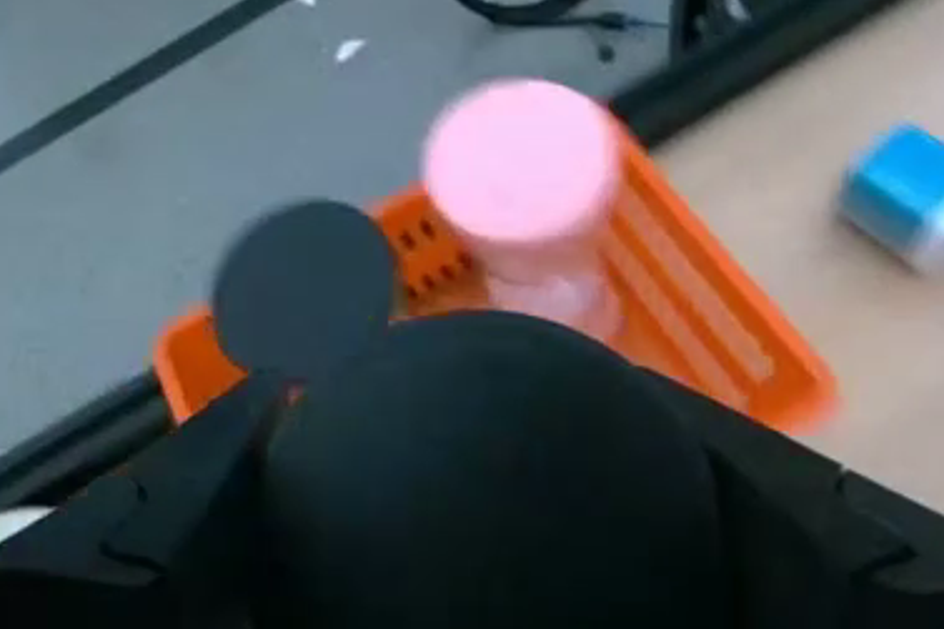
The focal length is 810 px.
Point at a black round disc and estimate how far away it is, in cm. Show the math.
Location: (304, 291)
Endpoints: (217, 342), (383, 238)
Size in pixels = √((383 - 217)² + (342 - 238)²) = 196 px
Actual size ≈ 4.4 cm
Depth = focal length · actual size / size in pixels = 810 · 4.4 / 196 = 18.2 cm
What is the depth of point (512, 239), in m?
0.180
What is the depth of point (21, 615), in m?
0.042
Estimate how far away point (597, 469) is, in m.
0.072
